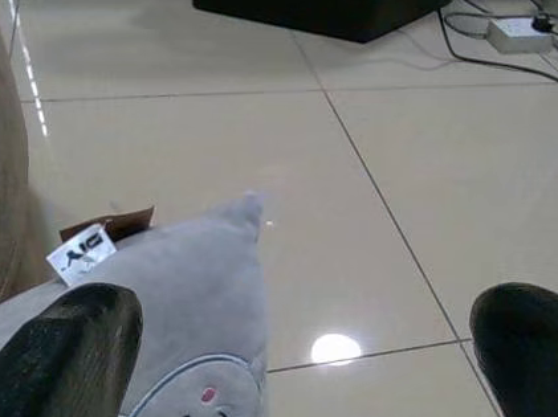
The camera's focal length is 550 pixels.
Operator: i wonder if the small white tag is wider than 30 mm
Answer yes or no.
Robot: No
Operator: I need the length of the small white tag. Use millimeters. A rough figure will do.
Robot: 28
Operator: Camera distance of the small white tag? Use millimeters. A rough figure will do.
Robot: 242
